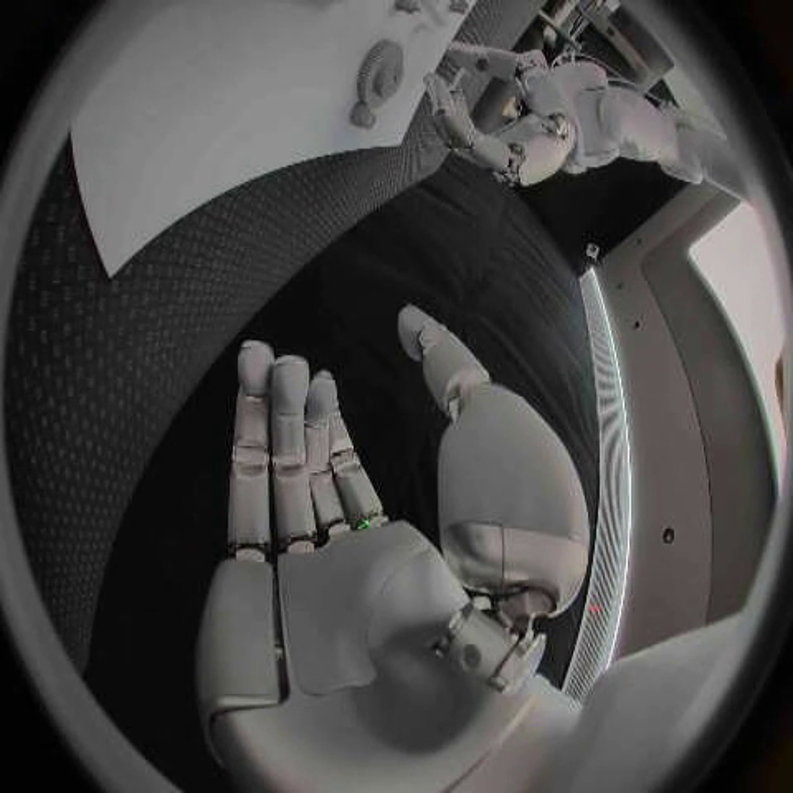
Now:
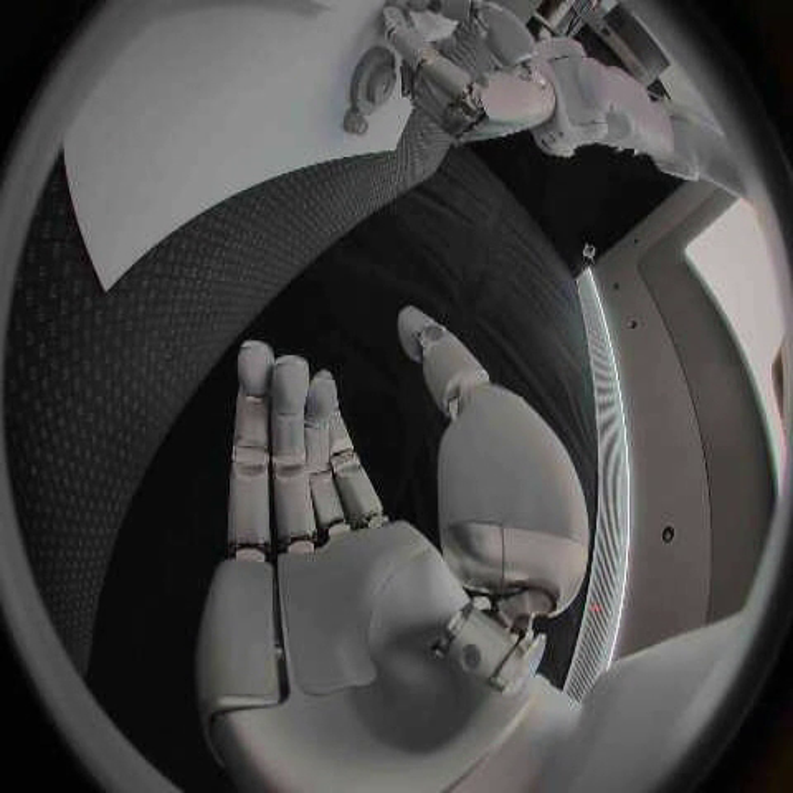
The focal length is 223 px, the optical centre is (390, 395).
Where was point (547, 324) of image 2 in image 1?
[549, 323]
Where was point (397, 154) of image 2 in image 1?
[402, 149]
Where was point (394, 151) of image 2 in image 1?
[399, 146]
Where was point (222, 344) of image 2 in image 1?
[225, 335]
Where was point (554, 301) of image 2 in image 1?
[556, 300]
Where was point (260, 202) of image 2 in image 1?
[265, 193]
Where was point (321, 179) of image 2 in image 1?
[327, 172]
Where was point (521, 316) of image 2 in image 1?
[523, 314]
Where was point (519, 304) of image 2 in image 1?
[522, 303]
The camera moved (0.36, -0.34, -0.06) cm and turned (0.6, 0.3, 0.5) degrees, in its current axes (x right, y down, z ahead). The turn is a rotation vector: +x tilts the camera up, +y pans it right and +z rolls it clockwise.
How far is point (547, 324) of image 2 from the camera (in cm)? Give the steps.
Match in image 1: (549, 323)
Lens distortion: too large to triangulate
Depth by eye ≈ 134.5 cm
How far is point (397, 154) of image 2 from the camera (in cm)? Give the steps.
Match in image 1: (402, 149)
Lens distortion: too large to triangulate
Depth by eye ≈ 30.0 cm
